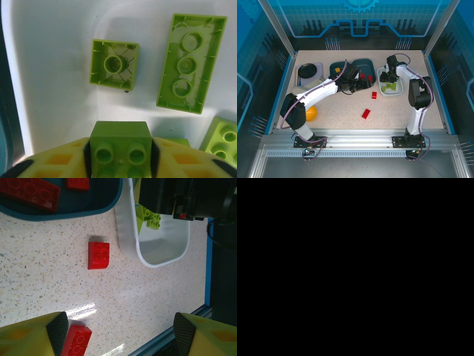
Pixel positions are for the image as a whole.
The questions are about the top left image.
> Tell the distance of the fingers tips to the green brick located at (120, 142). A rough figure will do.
0.02 m
